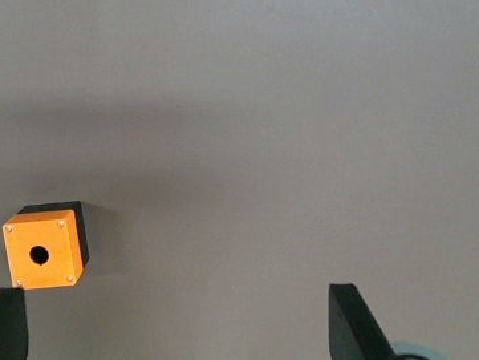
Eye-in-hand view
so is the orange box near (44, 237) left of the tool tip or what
yes

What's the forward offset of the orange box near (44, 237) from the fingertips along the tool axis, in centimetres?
38.0 centimetres

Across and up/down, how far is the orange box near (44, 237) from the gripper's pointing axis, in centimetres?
left 16.7 centimetres / down 12.6 centimetres

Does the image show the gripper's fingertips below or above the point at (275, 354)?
above

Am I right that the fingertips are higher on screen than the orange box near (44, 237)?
no

